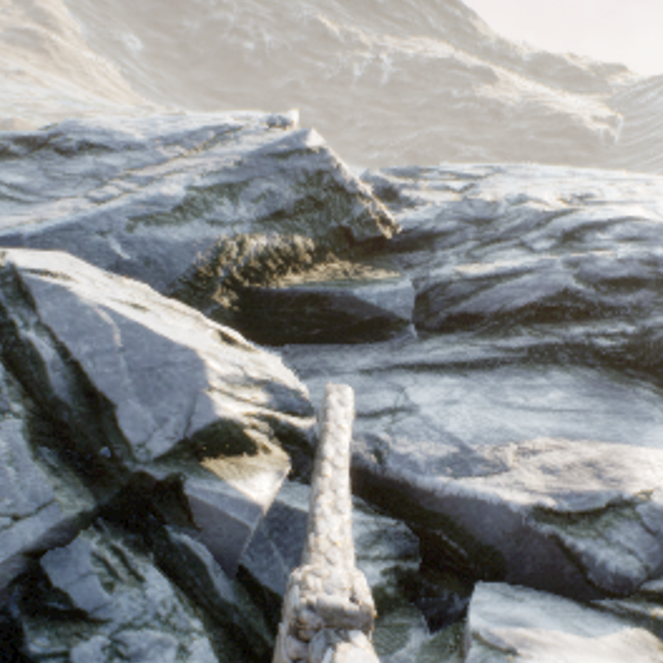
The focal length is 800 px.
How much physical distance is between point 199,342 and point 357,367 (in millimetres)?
4206

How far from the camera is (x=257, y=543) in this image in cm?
994

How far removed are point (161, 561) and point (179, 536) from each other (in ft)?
1.08

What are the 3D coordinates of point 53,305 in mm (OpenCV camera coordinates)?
(-3357, -332, 10559)

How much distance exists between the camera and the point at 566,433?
12.5 metres

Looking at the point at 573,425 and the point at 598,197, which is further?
the point at 598,197

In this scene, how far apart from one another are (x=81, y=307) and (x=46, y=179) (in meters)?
7.44

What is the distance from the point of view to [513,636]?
8984 mm

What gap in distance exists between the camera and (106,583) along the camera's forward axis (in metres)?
9.09

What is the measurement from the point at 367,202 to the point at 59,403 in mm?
9637

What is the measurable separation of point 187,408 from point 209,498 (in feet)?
4.12

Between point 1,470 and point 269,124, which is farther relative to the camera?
point 269,124

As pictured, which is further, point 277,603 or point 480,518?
point 480,518

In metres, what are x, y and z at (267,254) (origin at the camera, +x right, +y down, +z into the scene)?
(-1.14, -1.47, 15.74)

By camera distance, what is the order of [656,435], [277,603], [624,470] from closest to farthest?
[277,603], [624,470], [656,435]

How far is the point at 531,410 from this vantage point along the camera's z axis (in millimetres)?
13350

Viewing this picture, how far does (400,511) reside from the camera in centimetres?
1175

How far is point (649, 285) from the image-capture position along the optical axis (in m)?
16.0

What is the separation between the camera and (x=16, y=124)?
77.9 meters

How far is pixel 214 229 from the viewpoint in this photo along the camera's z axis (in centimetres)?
1469

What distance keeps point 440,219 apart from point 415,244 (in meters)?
1.05

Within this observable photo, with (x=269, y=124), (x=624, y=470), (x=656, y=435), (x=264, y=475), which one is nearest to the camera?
(x=264, y=475)

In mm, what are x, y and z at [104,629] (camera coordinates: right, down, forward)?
(-2302, 3101, 8846)
